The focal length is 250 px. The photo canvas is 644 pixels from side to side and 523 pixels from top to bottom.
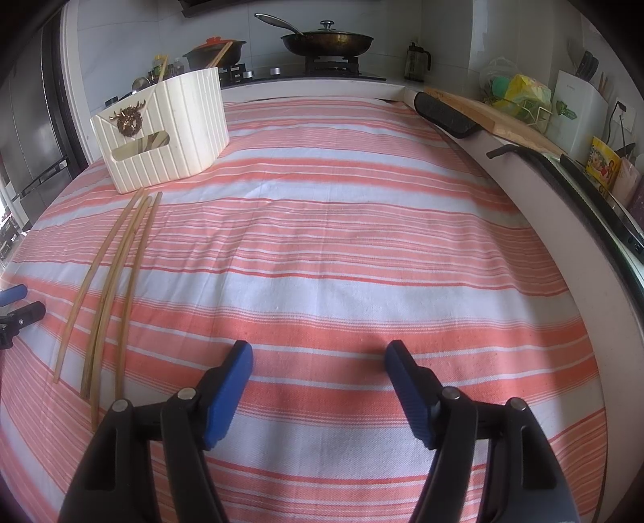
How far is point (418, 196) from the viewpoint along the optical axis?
207 millimetres

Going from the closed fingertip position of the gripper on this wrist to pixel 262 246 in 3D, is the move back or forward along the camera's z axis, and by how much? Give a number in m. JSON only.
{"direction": "forward", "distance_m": 0.038}

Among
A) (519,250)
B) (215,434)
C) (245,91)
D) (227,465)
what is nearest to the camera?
(215,434)

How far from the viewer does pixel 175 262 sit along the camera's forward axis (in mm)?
162

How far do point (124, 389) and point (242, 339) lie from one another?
8.3cm

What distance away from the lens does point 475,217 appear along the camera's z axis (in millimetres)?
190

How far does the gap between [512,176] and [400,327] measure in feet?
0.72

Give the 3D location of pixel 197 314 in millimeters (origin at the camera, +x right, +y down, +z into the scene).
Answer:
(-72, 22, 135)

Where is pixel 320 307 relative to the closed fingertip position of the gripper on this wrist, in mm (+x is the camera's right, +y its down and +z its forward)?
(0, -20, 6)

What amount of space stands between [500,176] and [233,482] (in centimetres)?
34.8

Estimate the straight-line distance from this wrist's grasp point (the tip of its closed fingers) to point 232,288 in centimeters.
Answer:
6.3

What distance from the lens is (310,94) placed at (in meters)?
0.52

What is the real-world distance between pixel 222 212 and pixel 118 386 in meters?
0.16

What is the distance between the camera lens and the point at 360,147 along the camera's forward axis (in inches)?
10.77

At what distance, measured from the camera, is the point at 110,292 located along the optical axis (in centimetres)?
14.1

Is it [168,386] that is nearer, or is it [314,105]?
[168,386]

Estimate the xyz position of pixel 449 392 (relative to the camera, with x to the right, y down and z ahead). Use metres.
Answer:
(0.046, 0.039, 0.070)

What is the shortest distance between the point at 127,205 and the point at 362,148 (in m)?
0.29

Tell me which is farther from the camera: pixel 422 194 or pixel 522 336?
pixel 422 194

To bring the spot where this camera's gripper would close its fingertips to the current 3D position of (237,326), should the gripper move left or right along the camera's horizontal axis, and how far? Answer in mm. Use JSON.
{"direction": "left", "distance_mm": 45}

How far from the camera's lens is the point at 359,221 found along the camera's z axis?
7.14 inches

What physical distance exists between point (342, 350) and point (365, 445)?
0.05 meters

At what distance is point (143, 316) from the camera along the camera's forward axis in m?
0.13

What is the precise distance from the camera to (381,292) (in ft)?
0.46

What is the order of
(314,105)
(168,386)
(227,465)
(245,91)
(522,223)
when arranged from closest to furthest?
(227,465) → (168,386) → (522,223) → (314,105) → (245,91)

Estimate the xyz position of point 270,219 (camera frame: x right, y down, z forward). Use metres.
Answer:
(-0.036, -0.046, 0.186)
